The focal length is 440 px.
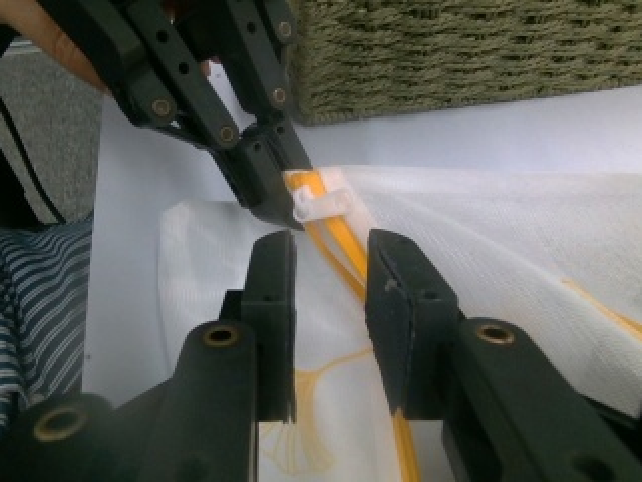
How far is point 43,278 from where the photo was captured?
1.000 feet

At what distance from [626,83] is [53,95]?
129.0 cm

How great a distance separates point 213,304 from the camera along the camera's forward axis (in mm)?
200

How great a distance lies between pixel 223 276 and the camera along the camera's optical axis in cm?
20.6

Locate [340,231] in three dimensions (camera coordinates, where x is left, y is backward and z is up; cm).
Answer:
(-0.5, -12.5, 0.3)

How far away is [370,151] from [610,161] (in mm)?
133

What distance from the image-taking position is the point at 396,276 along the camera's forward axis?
0.09m

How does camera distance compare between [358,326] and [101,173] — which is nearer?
[358,326]

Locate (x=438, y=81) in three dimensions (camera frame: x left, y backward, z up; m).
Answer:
(-0.063, -0.238, 0.086)

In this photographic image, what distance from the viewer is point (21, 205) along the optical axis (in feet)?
1.54

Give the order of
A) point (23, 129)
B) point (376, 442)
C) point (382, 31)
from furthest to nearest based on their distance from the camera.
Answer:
point (23, 129)
point (382, 31)
point (376, 442)

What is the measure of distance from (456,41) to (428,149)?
0.184 feet

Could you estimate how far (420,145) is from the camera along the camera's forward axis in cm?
24.8

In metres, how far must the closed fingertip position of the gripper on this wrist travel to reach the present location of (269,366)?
0.04

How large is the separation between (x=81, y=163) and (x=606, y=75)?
1.09 m

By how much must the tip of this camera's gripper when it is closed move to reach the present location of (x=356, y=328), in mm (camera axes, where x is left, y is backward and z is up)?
(-14, -86, -33)

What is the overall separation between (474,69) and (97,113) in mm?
1135

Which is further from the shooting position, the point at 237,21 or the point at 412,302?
the point at 237,21

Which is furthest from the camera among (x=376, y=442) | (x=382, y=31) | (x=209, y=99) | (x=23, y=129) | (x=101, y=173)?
(x=23, y=129)

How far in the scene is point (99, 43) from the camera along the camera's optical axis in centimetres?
12.0

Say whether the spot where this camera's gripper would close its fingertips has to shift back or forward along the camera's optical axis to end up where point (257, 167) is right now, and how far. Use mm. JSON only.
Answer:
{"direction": "forward", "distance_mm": 38}

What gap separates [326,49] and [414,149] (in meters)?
0.07

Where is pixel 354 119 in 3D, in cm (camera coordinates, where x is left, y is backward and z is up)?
(-1.9, -25.4, 7.0)

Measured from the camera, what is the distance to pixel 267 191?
0.16 m

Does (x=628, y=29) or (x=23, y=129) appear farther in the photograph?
(x=23, y=129)

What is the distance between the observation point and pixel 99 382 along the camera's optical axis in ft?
0.61

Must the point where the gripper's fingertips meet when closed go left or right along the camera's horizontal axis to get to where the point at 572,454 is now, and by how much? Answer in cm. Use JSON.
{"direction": "right", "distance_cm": 2.6}
